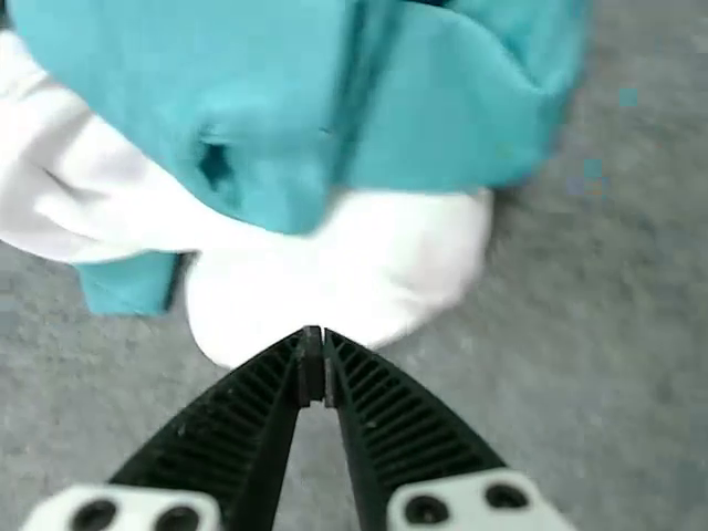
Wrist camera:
Compute the depth of the spot at column 233, row 261 in camera coordinates.
0.203 m.

Of the spot at column 61, row 277 and the white shirt at column 333, row 278, which is a longer way from the camera?
The spot at column 61, row 277.

What distance is the spot at column 309, row 366 from the camera at?
0.115 m.

Farther one, the spot at column 555, row 219 or the spot at column 486, row 482?
The spot at column 555, row 219.

Give the depth of the spot at column 462, row 354 relative to the camera.
0.205 m.

What's the range from the camera to the spot at column 607, row 260?
0.194 m.

